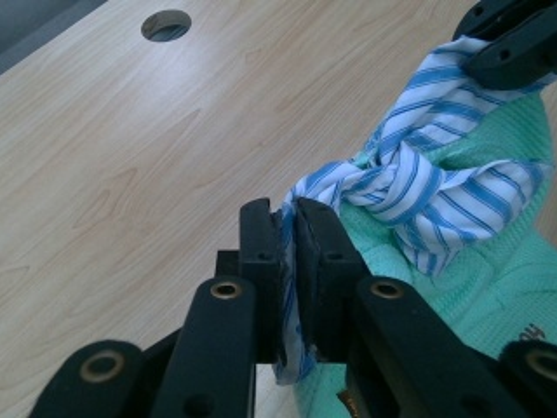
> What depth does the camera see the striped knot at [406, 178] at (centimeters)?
I'd say 10.3 centimeters.
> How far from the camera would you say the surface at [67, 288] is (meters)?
Estimated at 0.231 meters.
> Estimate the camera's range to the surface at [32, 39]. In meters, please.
It's roughly 1.185 meters from the lens.
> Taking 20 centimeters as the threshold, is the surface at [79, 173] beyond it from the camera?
Yes
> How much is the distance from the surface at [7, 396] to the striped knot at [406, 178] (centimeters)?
Close to 24.1 centimeters.
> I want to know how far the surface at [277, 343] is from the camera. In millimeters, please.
Roughly 78 millimeters.
